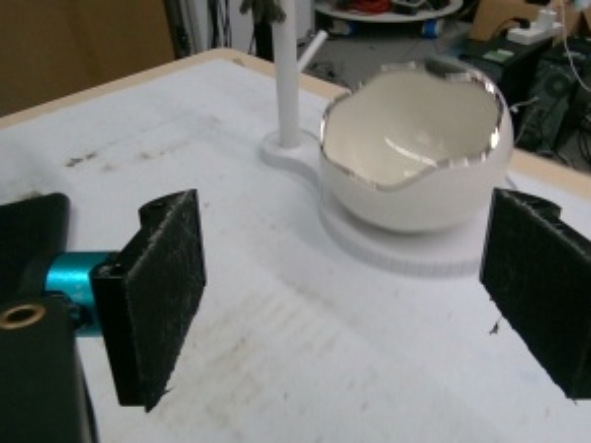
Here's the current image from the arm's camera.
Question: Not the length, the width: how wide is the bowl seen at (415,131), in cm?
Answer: Just about 13cm.

